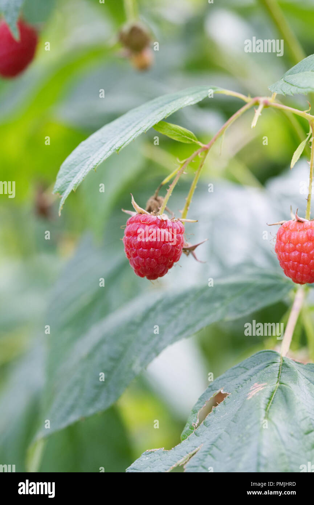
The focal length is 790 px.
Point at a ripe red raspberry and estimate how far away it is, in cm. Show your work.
Location: (152, 244)
Edge pixels: (151, 279), (154, 215)
Apparent size = √((154 − 151)² + (279 − 215)²) = 64 px
Physical size ≈ 1.9 cm
Depth = focal length × physical size ÷ apparent size = 790 × 1.9 ÷ 64 = 23.5 cm
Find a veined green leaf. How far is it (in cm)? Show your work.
Location: (137, 339)
Edge pixels: (46, 386), (282, 277)
Apparent size = √((282 − 46)² + (386 − 277)²) = 260 px
Physical size ≈ 9.4 cm
Depth = focal length × physical size ÷ apparent size = 790 × 9.4 ÷ 260 = 28.6 cm
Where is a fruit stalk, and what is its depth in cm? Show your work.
Location: (210, 145)
Edge pixels: (182, 216), (254, 98)
Apparent size = √((254 − 182)² + (216 − 98)²) = 138 px
Physical size ≈ 3.9 cm
Depth = focal length × physical size ÷ apparent size = 790 × 3.9 ÷ 138 = 22.3 cm
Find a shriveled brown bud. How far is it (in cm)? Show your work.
Location: (135, 37)
Edge pixels: (121, 29), (148, 45)
Apparent size = √((148 − 121)² + (45 − 29)²) = 31 px
Physical size ≈ 1.4 cm
Depth = focal length × physical size ÷ apparent size = 790 × 1.4 ÷ 31 = 35.7 cm
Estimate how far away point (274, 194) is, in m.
0.36
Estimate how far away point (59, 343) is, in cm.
33.5
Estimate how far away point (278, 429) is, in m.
0.21
